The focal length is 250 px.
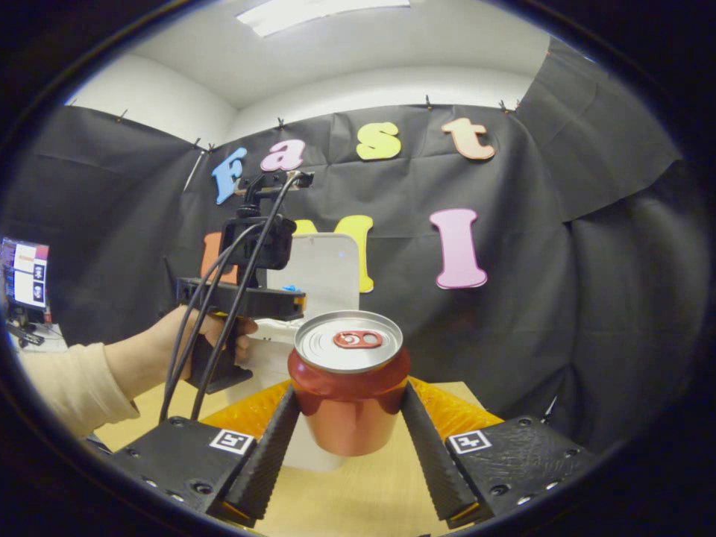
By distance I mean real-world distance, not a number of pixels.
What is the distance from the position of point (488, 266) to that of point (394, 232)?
0.345 m

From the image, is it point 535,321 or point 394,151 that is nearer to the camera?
point 535,321

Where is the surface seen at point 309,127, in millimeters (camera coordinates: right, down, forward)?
(-241, -824, 1011)

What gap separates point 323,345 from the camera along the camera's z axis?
0.363 ft

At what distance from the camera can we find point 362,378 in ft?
0.318

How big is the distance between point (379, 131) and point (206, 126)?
1723 mm

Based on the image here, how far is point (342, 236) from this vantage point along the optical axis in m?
0.446

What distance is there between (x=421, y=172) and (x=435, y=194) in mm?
123

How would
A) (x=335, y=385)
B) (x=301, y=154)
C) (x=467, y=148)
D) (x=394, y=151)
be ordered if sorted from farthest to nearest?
1. (x=301, y=154)
2. (x=394, y=151)
3. (x=467, y=148)
4. (x=335, y=385)

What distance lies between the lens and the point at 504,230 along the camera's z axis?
68.5cm

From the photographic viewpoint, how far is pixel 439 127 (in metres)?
0.818

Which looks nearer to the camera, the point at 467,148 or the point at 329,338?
the point at 329,338

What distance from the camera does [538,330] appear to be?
0.614 metres

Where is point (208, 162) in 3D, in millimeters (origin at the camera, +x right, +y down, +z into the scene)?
(-910, -750, 1118)

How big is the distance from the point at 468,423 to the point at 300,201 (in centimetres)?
97.3

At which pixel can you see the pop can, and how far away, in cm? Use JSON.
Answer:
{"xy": [349, 388], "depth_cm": 9.5}

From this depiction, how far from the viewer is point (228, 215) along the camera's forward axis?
0.987m

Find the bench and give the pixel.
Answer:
(358, 500)

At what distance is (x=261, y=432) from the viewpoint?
0.230 ft
